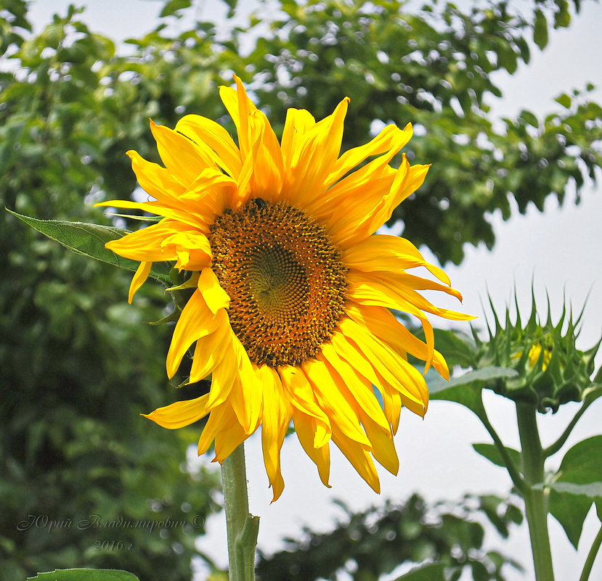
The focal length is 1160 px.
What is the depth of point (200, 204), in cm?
68.3
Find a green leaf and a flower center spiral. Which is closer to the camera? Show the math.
Green leaf: at (91, 242), depth ~ 65.3 cm
Flower center spiral: at (277, 281), depth ~ 74.6 cm
Depths: 65.3 < 74.6
Answer: green leaf
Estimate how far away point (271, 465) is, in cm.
64.9
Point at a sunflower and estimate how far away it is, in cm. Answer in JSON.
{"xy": [289, 283], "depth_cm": 75.2}
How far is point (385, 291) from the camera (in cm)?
72.2
